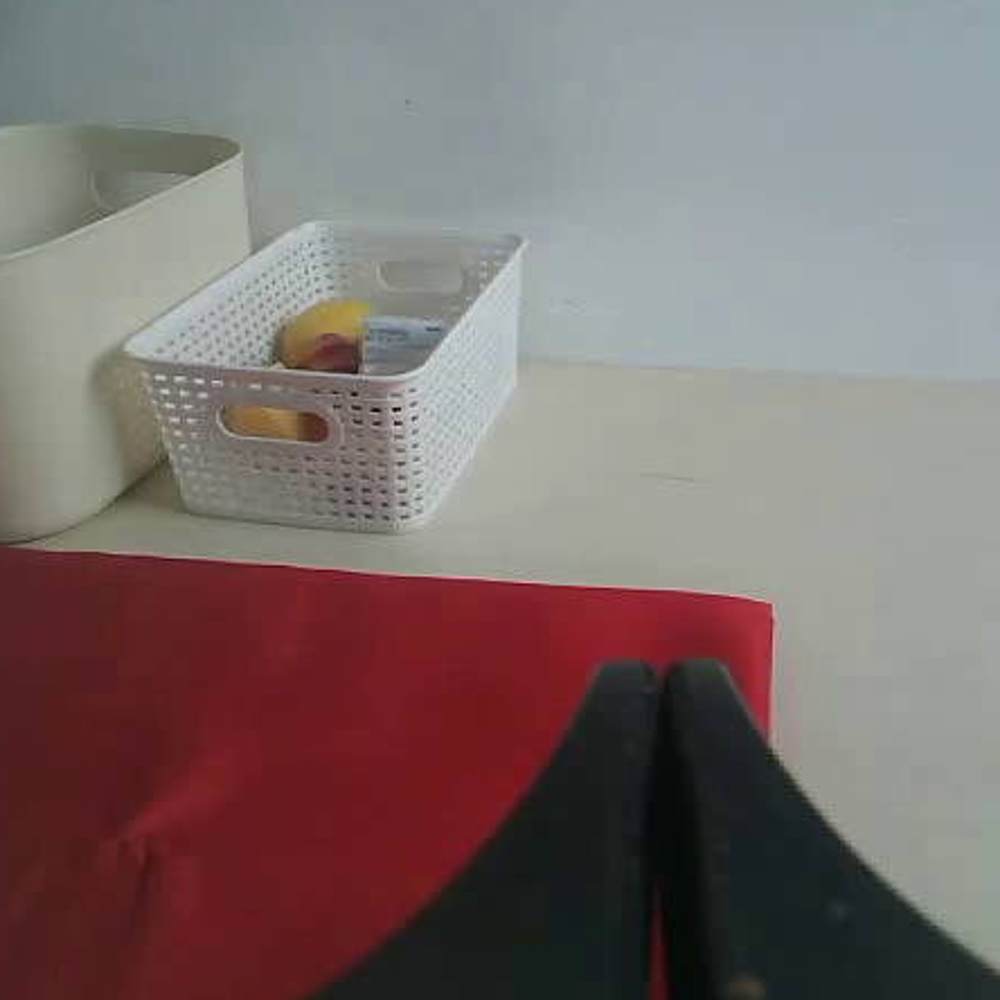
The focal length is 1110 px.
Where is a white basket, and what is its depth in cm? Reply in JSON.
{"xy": [404, 433], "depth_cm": 51.7}
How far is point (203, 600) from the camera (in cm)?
47.6
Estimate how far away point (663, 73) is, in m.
0.625
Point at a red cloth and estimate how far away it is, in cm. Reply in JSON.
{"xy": [215, 771], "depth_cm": 39.8}
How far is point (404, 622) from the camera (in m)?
0.463
